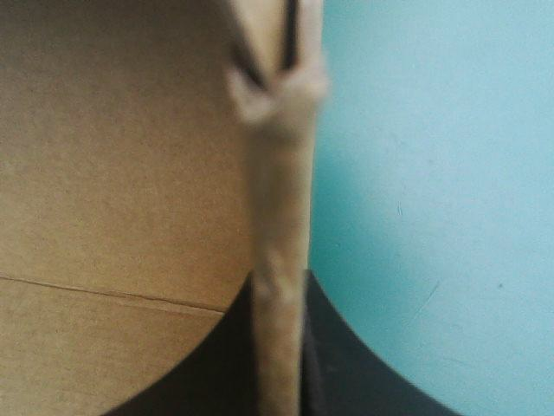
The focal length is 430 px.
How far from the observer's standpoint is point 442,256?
0.913 ft

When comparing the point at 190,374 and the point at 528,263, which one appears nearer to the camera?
the point at 190,374

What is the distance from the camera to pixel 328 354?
0.08 metres

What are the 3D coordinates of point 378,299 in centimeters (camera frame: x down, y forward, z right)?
(7.4, 28.3, 6.8)

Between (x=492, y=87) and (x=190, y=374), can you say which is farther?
(x=492, y=87)

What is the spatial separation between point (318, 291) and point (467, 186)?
0.21 metres

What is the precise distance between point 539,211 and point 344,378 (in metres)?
0.25

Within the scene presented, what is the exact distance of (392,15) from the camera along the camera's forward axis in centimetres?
30.5

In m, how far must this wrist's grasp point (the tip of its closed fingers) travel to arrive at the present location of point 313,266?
0.17

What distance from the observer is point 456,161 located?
0.28 meters

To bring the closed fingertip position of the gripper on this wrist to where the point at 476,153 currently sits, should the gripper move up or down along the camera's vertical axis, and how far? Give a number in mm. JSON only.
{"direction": "up", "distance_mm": 54}

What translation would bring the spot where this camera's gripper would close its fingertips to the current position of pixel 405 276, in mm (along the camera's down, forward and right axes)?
(26, 159, 83)

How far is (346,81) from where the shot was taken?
0.31 metres

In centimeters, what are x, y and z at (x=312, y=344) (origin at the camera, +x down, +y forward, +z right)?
(3.0, 8.2, 0.7)

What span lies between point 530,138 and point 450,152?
0.160ft

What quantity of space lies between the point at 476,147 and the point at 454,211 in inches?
1.76

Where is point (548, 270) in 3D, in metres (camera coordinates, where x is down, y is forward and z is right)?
(0.051, 0.265, 0.167)

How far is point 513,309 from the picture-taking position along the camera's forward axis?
0.27 m

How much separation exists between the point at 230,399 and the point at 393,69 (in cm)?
27.8

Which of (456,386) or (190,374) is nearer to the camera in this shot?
(190,374)

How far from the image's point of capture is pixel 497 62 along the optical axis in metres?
0.29

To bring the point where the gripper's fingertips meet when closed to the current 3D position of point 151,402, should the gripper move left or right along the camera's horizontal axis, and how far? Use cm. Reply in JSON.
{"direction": "left", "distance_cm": 1.9}

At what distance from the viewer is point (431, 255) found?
28.0 cm

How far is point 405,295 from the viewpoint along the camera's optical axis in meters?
0.28

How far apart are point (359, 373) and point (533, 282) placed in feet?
0.80
